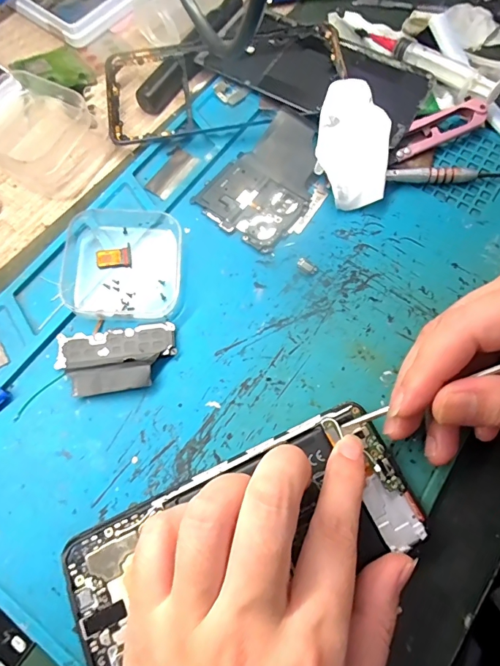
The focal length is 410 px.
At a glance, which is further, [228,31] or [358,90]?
[228,31]

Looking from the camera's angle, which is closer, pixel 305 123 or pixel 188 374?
pixel 188 374

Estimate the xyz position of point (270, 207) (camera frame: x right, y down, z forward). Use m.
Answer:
(0.012, -0.077, 0.250)

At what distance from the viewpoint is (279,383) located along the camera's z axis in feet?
0.704

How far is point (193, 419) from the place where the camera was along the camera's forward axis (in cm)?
20.8

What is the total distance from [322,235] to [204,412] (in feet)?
0.412

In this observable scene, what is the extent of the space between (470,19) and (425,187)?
0.163 meters

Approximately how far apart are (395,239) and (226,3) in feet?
0.735

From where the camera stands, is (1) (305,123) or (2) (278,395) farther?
(1) (305,123)

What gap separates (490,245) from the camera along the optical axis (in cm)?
24.2

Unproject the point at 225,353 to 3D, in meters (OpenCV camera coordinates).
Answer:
(-0.013, 0.011, 0.221)

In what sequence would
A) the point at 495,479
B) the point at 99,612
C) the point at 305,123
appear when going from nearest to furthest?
the point at 99,612
the point at 495,479
the point at 305,123

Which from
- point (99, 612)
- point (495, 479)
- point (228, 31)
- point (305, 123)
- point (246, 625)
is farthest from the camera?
point (228, 31)

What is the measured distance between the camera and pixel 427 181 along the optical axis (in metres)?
0.253

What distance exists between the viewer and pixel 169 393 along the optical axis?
0.213m

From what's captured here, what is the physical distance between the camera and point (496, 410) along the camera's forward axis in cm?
16.1

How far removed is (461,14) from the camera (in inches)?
12.06

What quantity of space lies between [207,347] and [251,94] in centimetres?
18.2

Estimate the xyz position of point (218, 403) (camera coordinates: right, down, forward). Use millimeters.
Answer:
(-16, 37, 211)

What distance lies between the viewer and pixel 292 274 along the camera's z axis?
23.8 cm

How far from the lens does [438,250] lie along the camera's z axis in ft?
0.791

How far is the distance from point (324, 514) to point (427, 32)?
0.317 meters

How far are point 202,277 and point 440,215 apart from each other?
0.150m
